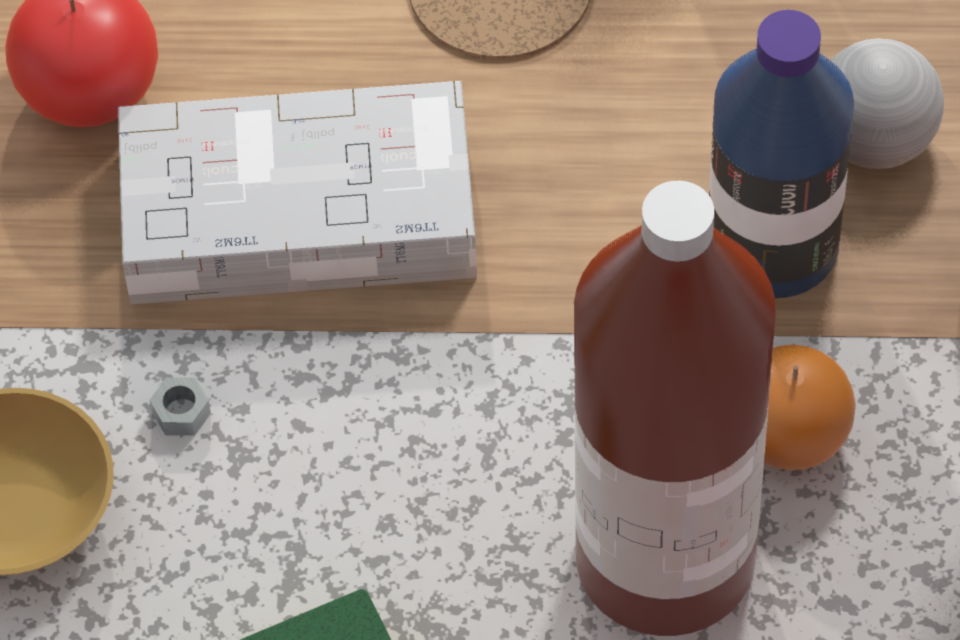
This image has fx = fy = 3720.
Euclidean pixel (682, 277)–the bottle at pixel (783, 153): 0.23 m
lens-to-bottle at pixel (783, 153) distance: 1.78 m
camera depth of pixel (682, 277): 1.57 m
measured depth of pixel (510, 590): 1.81 m
